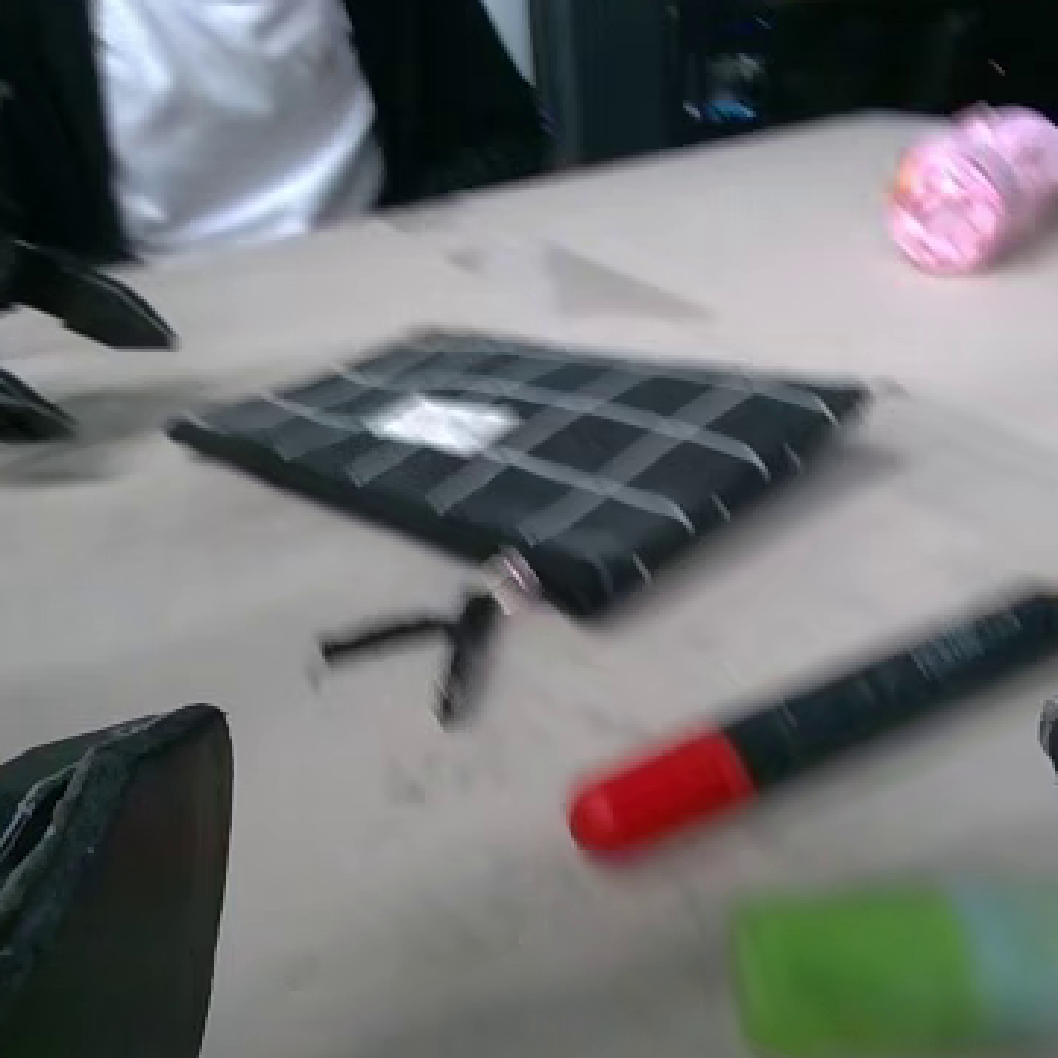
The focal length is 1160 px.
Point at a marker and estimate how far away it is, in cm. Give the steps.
Location: (827, 716)
Opposite edges: (810, 683), (842, 755)
Apparent size = √((842 - 810)² + (755 - 683)²) = 79 px
Physical size ≈ 1.5 cm
Depth = focal length · physical size / apparent size = 1160 · 1.5 / 79 = 22.0 cm
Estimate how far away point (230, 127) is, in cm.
87.0
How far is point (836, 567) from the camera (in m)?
0.301
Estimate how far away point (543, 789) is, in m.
0.239
